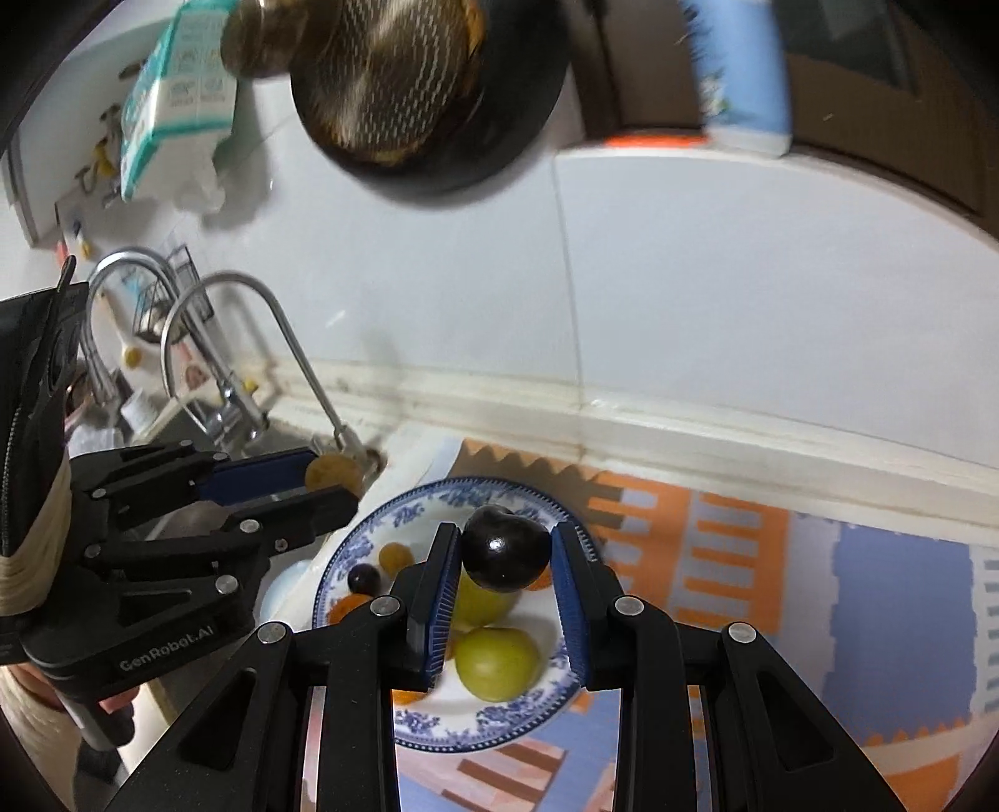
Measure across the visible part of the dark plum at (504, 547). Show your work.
True span ~ 2.7 cm
Edges: (489, 590), (518, 512)
Span in the image = sqrt((518 - 489)**2 + (590 - 512)**2) = 83 px
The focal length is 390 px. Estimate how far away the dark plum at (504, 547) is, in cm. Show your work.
Distance from the camera = focal length * true span / span in the image = 390 * 2.7 / 83 = 12.7 cm
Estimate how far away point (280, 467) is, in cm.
15.4
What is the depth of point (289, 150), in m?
0.255
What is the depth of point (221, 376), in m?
0.447
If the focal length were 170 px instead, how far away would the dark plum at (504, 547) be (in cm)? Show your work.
Distance from the camera = focal length * true span / span in the image = 170 * 2.7 / 83 = 5.5 cm
